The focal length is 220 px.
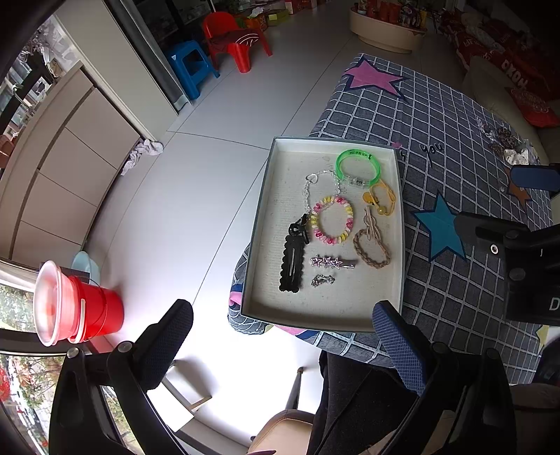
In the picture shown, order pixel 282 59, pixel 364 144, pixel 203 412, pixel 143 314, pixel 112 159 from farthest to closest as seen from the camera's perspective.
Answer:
pixel 282 59 → pixel 112 159 → pixel 143 314 → pixel 203 412 → pixel 364 144

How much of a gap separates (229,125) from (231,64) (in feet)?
2.864

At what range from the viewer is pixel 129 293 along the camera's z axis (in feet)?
3.033

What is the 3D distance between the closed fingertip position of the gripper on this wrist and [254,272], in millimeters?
182

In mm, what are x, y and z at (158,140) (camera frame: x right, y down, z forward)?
(-860, -683, 1197)

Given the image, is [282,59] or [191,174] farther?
[282,59]

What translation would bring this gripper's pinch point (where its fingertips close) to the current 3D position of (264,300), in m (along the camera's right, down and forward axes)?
(-0.026, 0.051, 0.164)

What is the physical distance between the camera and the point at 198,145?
1.115 metres

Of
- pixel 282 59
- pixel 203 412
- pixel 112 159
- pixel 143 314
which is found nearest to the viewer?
pixel 203 412

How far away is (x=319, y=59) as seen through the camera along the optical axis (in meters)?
1.252

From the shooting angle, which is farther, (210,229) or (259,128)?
(259,128)

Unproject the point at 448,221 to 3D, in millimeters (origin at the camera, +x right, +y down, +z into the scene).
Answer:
(284, -32, 289)

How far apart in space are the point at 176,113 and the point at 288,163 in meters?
1.388

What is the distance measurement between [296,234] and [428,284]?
0.713ft

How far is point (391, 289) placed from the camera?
0.272 meters

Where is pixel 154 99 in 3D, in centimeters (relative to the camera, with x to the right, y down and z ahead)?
(-82.6, -90.0, 99.3)

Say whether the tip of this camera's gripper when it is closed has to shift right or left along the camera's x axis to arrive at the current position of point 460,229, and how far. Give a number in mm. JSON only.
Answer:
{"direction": "right", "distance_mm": 105}

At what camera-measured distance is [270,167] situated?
332mm

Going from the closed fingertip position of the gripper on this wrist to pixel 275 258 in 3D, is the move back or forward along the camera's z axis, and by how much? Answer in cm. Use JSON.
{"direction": "forward", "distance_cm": 17.9}

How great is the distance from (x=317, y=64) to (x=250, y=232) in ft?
4.556

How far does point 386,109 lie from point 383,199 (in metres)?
0.236

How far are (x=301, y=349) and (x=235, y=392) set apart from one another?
366 mm

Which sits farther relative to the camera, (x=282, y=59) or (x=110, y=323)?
(x=282, y=59)

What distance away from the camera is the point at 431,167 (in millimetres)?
319

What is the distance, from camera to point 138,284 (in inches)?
36.73

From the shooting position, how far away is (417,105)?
14.37 inches

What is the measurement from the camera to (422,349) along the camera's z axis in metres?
0.064
